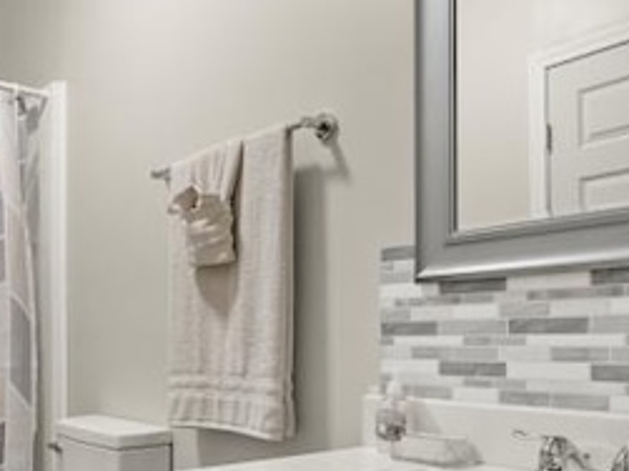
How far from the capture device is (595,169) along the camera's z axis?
48.5 inches

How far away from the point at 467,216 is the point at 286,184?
1.31ft

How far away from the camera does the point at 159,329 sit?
1971mm

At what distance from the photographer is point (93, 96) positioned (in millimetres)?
2333

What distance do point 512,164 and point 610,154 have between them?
0.50 feet

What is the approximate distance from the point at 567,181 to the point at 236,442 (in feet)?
3.05

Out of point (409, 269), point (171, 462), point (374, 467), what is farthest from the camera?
point (171, 462)

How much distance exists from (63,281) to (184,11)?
95cm

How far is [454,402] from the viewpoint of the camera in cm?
132

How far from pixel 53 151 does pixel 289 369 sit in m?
1.35

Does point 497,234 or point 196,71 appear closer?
point 497,234

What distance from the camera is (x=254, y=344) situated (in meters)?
1.57

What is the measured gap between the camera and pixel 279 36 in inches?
68.3

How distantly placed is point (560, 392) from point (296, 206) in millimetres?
685

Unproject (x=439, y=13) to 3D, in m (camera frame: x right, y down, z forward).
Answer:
(0.21, -0.39, 1.42)

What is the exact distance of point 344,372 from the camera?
1.49 metres

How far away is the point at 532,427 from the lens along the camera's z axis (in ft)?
3.97

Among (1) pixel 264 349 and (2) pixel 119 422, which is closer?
(1) pixel 264 349

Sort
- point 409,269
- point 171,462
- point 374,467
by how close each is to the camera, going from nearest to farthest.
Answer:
point 374,467 → point 409,269 → point 171,462

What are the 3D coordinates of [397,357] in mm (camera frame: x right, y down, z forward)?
(152, 239, 1406)

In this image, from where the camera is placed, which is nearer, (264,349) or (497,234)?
(497,234)

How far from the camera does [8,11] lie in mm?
2863

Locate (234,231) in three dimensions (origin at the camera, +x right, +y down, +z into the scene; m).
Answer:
(-0.19, 0.00, 1.65)
